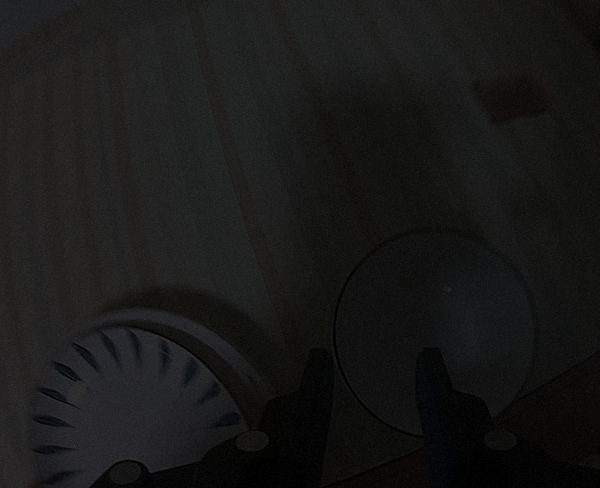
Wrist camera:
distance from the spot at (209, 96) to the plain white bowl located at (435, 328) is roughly 10.8 inches
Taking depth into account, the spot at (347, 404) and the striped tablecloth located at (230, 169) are 8.2 inches apart.
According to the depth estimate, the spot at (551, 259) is 12.5 inches from the camera.
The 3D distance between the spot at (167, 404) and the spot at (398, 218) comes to 9.0 inches.
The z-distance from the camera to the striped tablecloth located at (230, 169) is 13.6 inches.
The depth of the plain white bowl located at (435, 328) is 10.6 inches.
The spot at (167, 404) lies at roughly 11.0 inches from the camera.
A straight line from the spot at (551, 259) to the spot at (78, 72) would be 19.6 inches long.
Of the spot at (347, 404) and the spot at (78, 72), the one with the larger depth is the spot at (78, 72).
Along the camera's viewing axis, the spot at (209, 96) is 14.3 inches out.
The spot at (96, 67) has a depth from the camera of 14.9 inches.
